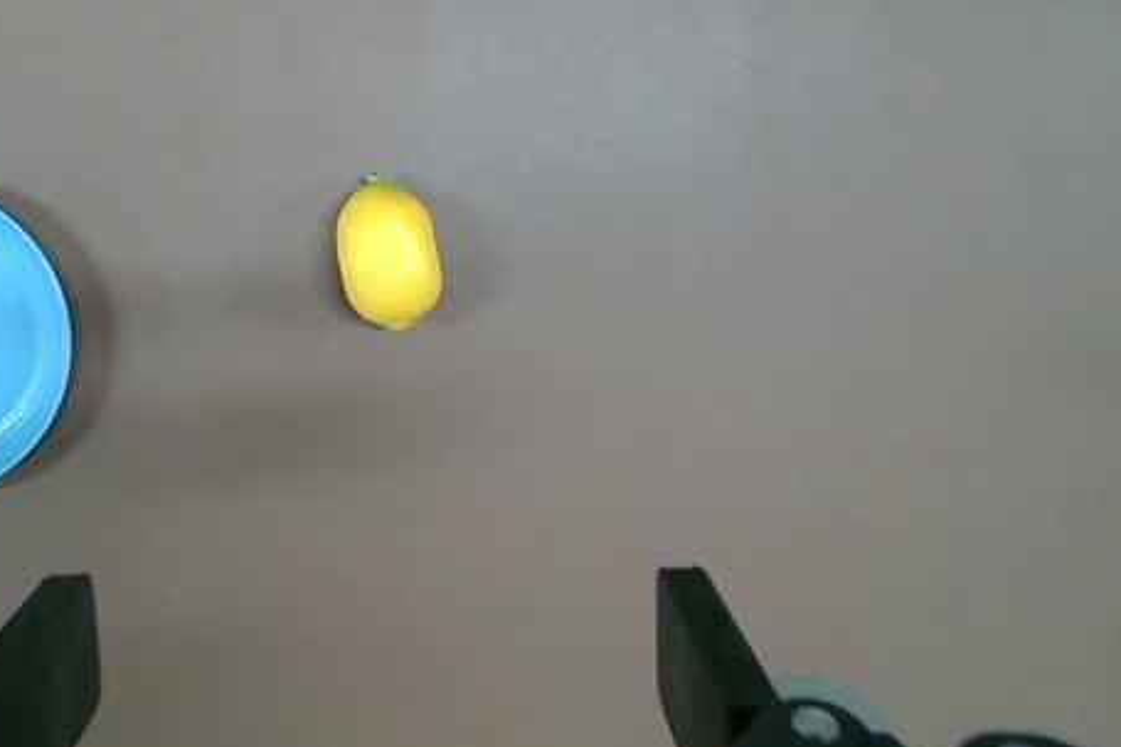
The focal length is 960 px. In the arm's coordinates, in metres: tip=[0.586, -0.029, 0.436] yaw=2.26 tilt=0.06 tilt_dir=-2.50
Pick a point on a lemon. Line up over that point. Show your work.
Lemon: at (390, 262)
Spot straight below the gripper: (414, 302)
Error right in the picture ≈ -0.013 m
Error up in the picture ≈ 0.024 m
Picture right, in the arm's axes = (cos(yaw), sin(yaw)) = (cos(2.26), sin(2.26)) = (-0.636, 0.772)
Picture up, in the arm's axes = (-sin(yaw), cos(yaw)) = (-0.772, -0.636)
Move = error right * picture right + error up * picture up = -0.013 * (-0.636, 0.772) + 0.024 * (-0.772, -0.636) = (-0.010, -0.025) m
Goal = tip + move = (0.586, -0.029) + (-0.010, -0.025) = (0.576, -0.054) m
Length of the move = sqrt((-0.010)^2 + (-0.025)^2) = 0.027 m
Already lined up (within 0.02 m)? 0.027 >= 0.02, so no
